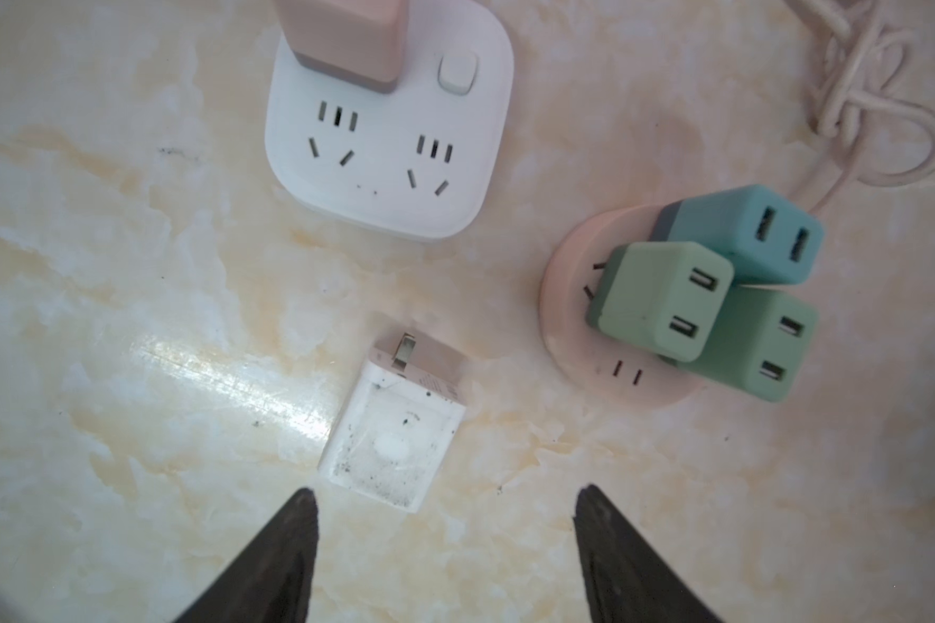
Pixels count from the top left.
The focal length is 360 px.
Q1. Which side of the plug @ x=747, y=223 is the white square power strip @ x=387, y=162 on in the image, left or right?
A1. Left

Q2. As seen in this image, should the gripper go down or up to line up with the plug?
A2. Up

